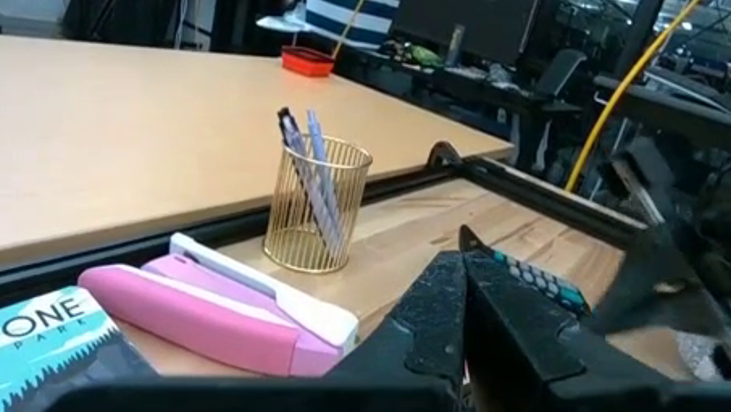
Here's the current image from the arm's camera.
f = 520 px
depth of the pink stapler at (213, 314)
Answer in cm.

Somewhere near 32.6 centimeters.

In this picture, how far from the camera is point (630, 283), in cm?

It's roughly 30.9 centimeters from the lens.

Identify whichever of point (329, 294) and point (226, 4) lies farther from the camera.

point (226, 4)

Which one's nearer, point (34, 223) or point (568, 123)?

Point (34, 223), it seems.

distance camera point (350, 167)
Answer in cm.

Close to 43.7 centimeters.

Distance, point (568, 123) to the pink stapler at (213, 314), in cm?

289.5 centimeters or so.

